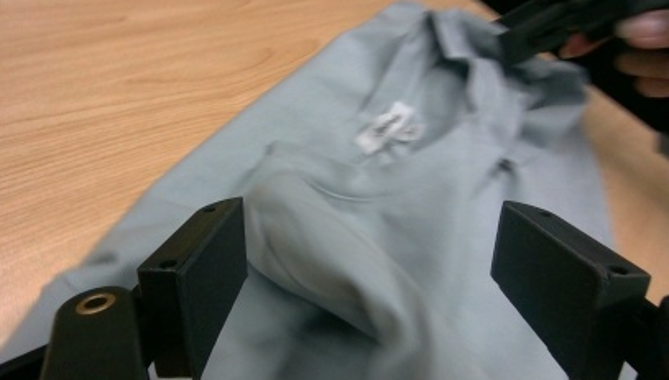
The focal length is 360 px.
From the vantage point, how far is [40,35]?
0.204 metres

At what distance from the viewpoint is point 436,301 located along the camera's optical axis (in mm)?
168

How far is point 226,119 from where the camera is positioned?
206mm

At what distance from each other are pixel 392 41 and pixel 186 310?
10.05 inches

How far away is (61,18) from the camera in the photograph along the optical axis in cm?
21.6

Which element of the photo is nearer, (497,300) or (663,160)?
(497,300)

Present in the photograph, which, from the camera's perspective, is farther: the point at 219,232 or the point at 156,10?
the point at 156,10

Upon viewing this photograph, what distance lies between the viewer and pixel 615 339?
2.56 inches

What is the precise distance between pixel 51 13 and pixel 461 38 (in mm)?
278

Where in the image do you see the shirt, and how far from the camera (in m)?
(444, 183), 0.203 m

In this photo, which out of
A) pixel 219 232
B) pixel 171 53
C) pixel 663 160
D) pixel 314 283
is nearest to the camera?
pixel 219 232

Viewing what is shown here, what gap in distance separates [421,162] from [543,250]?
13.3cm

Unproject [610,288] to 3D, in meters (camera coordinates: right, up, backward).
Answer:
(0.049, -0.018, -0.063)

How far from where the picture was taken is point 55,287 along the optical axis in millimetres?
133

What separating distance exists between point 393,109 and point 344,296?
14.2 cm

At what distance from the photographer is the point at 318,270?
140mm

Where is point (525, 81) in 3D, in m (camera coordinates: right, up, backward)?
(0.151, 0.086, -0.283)

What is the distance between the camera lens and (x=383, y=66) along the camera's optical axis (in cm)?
25.8
